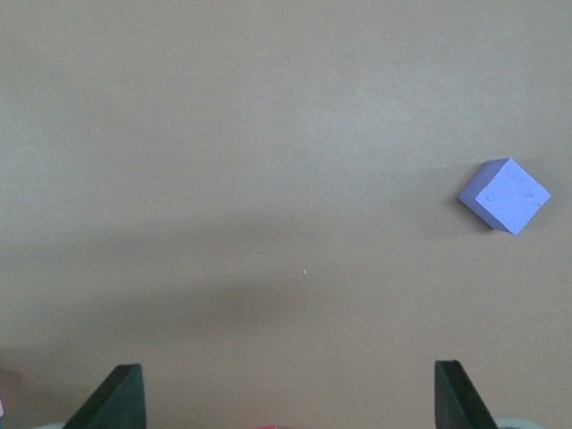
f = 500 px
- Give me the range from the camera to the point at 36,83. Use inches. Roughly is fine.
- Depth: 23 in.
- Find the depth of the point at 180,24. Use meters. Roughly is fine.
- 0.57 m from the camera.
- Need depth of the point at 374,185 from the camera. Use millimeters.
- The camera is 572 mm from the point at 374,185.
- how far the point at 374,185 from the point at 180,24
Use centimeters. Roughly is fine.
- approx 29 cm
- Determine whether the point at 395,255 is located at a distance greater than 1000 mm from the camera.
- no
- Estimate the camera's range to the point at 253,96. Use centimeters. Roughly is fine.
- 57 cm from the camera.
